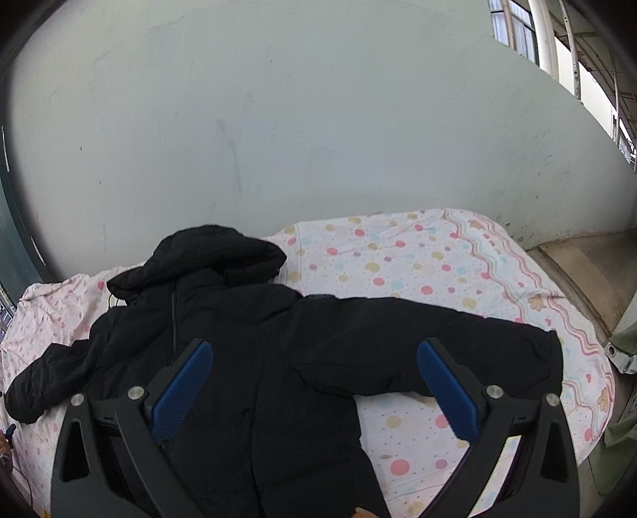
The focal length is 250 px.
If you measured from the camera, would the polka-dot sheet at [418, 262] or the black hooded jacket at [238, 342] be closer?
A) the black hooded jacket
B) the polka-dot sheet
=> A) the black hooded jacket
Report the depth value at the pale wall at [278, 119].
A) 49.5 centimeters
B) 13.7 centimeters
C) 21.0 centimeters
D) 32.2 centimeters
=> A) 49.5 centimeters
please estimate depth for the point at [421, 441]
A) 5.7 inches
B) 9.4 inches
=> B) 9.4 inches
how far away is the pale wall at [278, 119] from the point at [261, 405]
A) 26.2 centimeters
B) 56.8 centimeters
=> B) 56.8 centimeters
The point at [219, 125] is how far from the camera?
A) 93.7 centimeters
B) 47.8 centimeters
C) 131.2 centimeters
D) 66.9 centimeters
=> B) 47.8 centimeters
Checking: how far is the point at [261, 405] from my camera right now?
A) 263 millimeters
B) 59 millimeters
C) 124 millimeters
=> A) 263 millimeters
